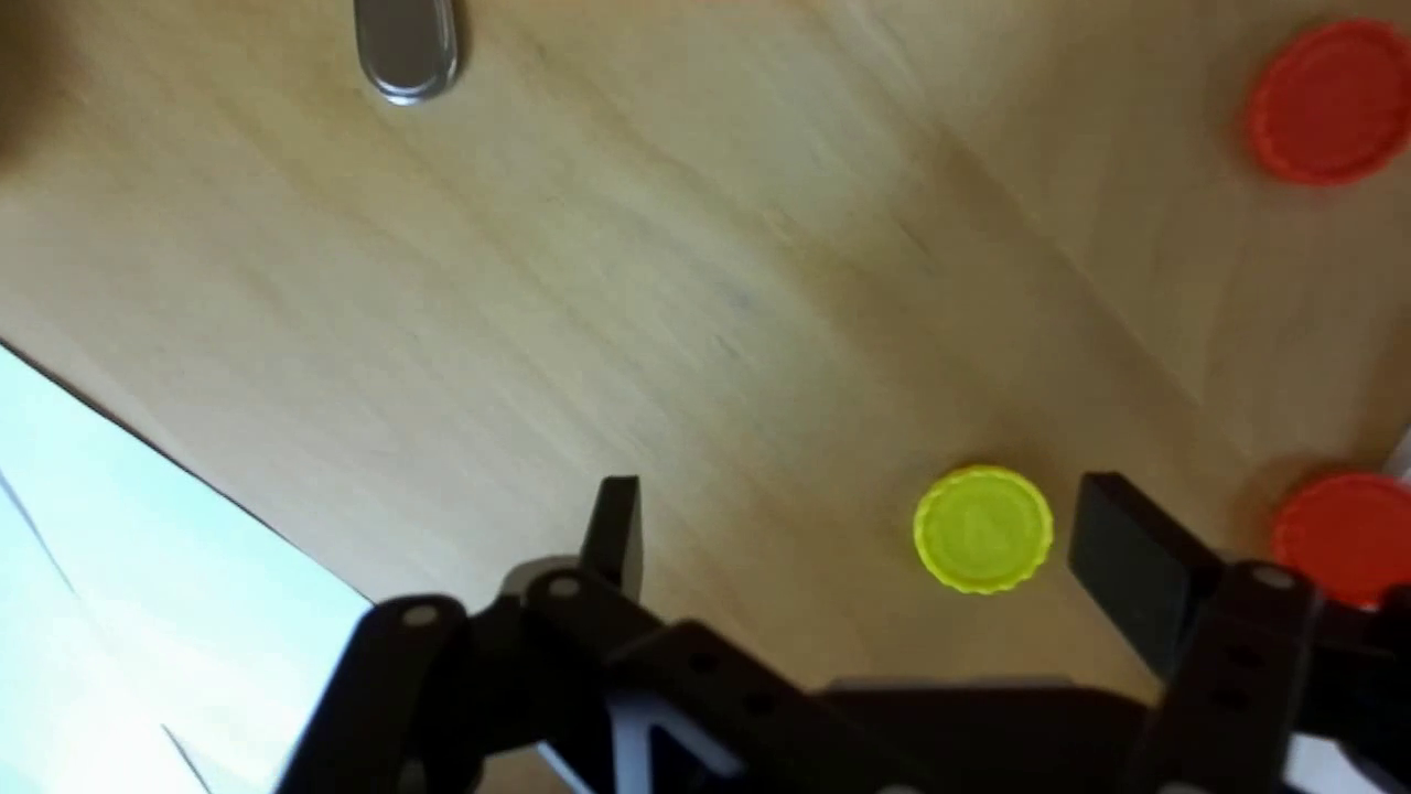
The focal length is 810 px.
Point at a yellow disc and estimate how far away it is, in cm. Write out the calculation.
Position in the image: (984, 529)
Endpoints: (912, 529), (1054, 529)
Apparent span = 1054 - 912 = 142 px
Physical span ≈ 3.3 cm
Depth = focal length · physical span / apparent span = 810 · 3.3 / 142 = 18.8 cm
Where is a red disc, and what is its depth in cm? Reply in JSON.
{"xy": [1348, 536], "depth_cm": 18.3}
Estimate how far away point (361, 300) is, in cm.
20.2
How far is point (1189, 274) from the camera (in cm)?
18.1
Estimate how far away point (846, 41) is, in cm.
17.7
